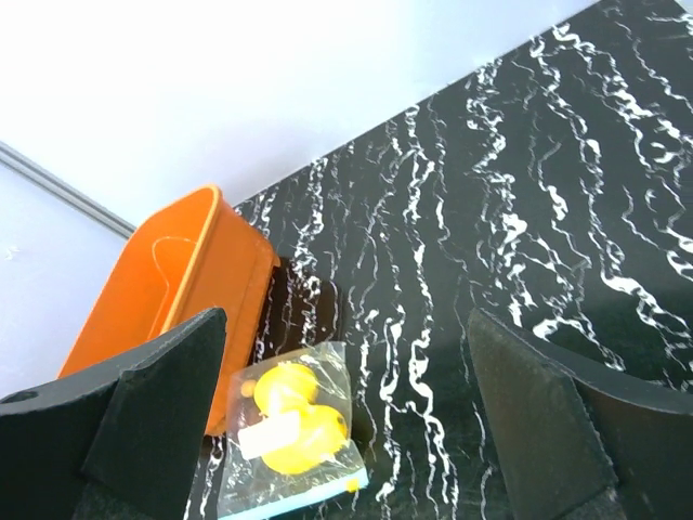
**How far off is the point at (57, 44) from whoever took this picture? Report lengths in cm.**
71.0 cm

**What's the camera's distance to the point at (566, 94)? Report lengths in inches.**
22.1 in

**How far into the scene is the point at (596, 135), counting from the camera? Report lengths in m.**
0.499 m

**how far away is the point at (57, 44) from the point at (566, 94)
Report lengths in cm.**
81.1 cm

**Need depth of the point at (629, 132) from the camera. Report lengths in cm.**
47.5 cm

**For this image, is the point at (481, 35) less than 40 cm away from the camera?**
nope

